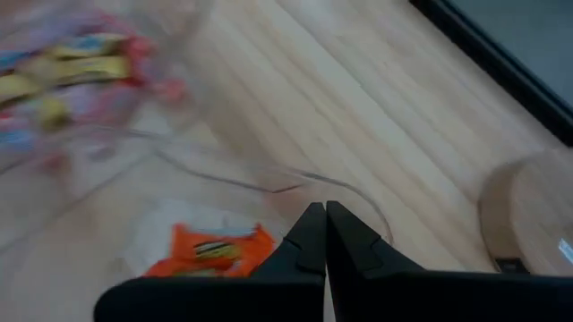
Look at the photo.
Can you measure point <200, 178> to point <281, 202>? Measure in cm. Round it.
Approximately 7 cm
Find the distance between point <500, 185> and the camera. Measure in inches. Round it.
Approximately 10 in
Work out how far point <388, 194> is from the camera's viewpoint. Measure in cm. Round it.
Approximately 26 cm
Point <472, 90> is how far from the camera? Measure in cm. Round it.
Approximately 31 cm
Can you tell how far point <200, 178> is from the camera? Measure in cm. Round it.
Approximately 24 cm
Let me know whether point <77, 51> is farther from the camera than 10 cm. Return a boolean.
True
